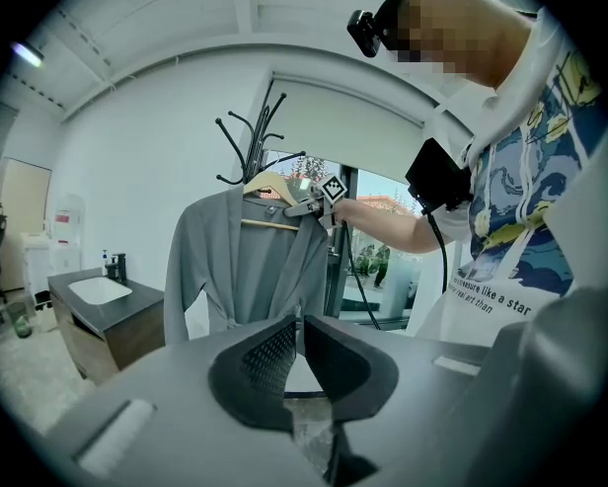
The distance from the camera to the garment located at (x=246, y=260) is 41.9 cm.
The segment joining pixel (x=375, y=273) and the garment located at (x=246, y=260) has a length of 126.5 cm.
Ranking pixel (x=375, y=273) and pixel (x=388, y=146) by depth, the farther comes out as pixel (x=375, y=273).
